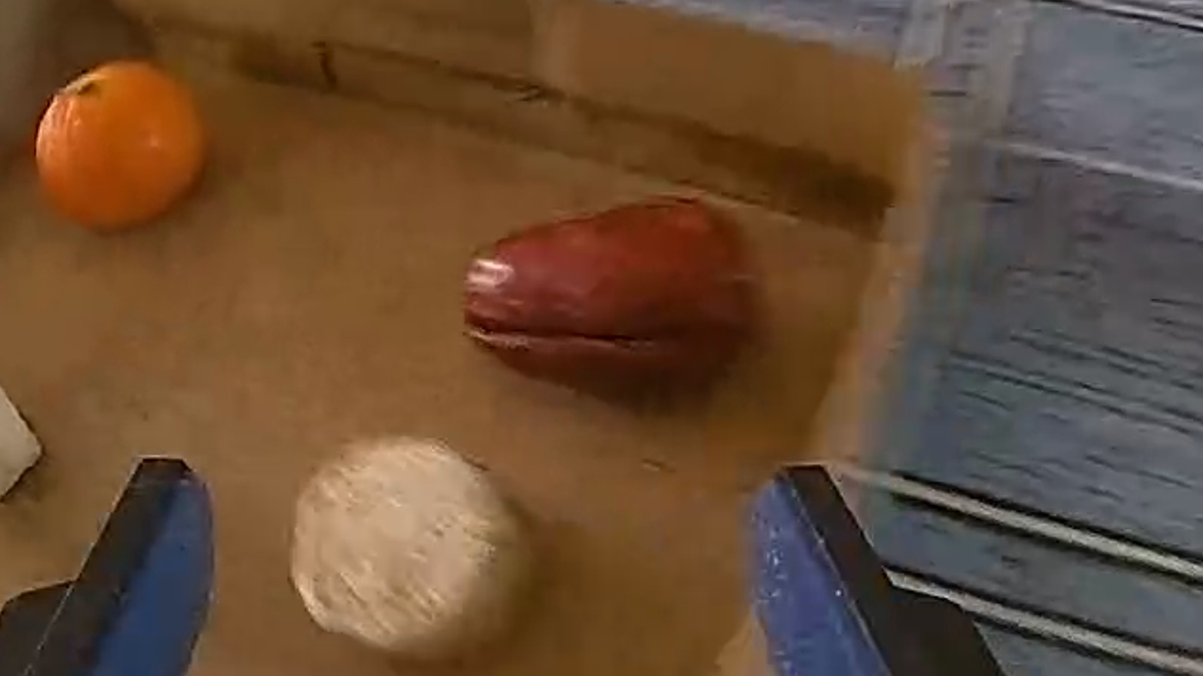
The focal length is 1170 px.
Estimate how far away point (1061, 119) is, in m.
0.198
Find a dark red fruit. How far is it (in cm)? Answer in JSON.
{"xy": [613, 320], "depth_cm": 17.4}
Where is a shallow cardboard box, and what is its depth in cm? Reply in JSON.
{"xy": [495, 21], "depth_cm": 21.3}
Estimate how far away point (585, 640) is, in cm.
16.1
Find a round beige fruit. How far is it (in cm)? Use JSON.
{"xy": [414, 549], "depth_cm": 15.3}
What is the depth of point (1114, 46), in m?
0.217
